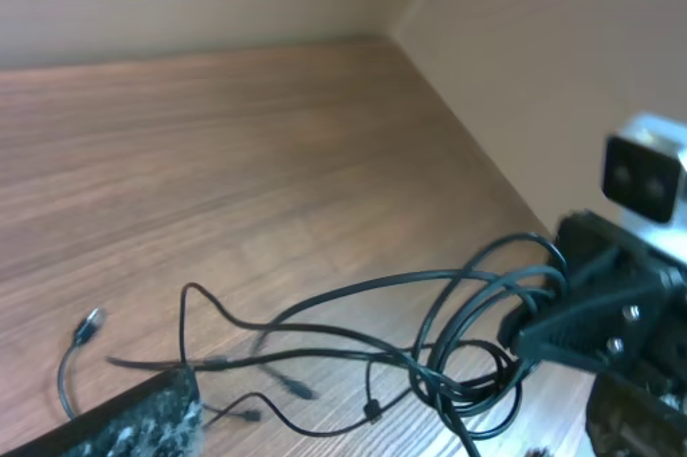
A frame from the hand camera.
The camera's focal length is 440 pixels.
Is the small plug near [90, 326] on the gripper's right or left side?
=> Left
What distance separates the small plug near [90, 326] from the camera? In centimeters, please.
=> 39.0cm
